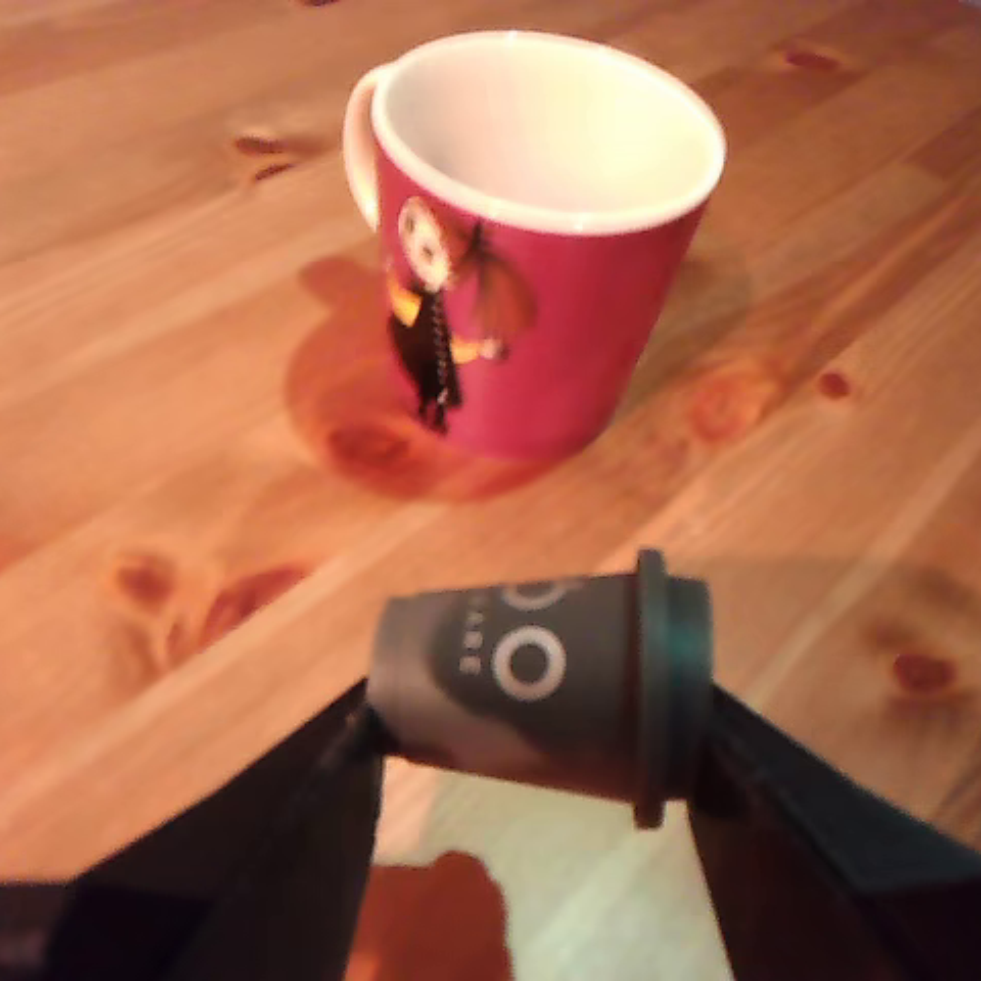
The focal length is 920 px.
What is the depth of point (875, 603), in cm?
24.1
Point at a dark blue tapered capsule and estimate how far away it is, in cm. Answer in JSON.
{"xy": [528, 685], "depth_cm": 10.6}
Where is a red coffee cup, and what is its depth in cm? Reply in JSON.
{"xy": [571, 307], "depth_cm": 20.8}
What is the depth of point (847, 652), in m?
0.231
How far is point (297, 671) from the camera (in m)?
0.208
